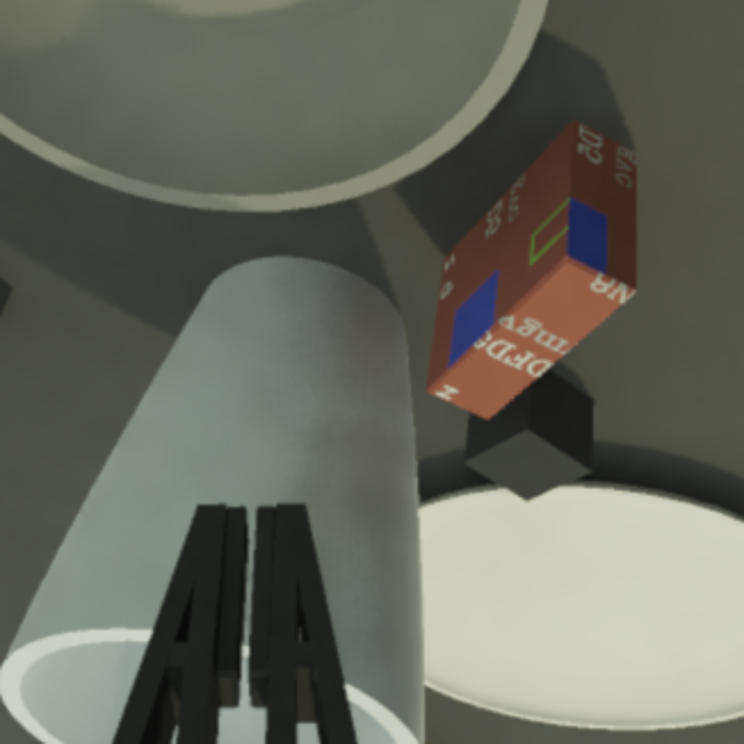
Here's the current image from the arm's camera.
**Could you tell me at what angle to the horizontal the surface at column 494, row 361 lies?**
0 deg

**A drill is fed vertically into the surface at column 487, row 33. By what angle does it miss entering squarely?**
77 deg

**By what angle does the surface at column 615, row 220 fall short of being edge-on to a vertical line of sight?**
0 deg

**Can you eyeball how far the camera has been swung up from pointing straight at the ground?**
52 deg

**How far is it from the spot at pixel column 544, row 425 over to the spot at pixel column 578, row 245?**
3.6 inches

